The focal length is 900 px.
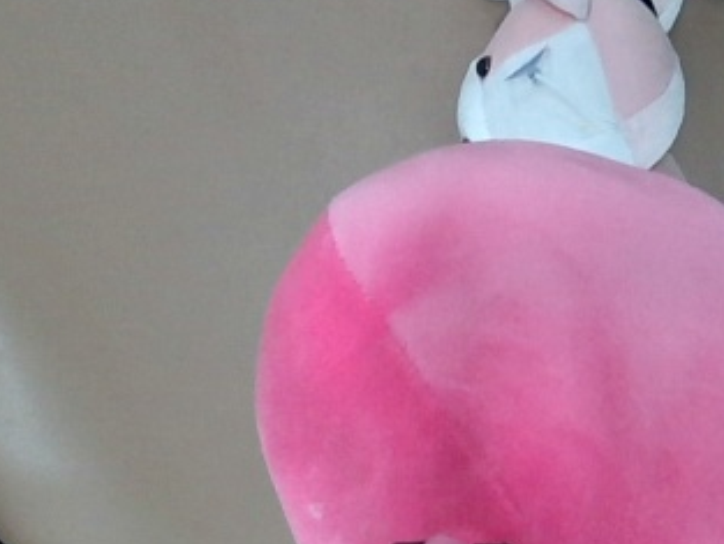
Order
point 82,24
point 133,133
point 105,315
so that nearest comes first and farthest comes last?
point 82,24 → point 133,133 → point 105,315

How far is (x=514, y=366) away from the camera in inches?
7.24

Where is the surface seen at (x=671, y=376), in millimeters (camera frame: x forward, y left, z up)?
(182, -65, -22)

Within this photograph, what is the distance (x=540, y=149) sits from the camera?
224 mm

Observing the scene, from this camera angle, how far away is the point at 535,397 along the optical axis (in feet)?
0.590

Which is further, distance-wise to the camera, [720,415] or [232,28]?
[232,28]

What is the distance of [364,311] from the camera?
0.201m

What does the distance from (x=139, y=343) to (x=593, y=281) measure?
0.531 meters

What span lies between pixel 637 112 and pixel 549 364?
0.838 ft

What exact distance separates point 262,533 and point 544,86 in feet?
1.715

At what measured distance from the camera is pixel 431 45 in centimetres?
55.4

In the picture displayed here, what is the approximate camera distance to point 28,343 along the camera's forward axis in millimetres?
680

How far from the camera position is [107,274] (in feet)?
2.122

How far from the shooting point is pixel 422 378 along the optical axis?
0.188 meters

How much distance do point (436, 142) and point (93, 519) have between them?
0.437 m

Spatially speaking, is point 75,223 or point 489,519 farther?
point 75,223

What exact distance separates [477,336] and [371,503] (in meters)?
0.040

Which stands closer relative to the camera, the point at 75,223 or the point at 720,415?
the point at 720,415

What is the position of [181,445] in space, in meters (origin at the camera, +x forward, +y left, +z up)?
(0.735, 0.138, -0.136)

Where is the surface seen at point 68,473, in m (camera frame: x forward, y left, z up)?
(0.750, 0.227, -0.159)

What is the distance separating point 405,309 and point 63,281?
49.8 cm

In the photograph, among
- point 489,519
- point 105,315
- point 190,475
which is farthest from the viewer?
point 190,475

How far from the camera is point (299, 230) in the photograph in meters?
0.627
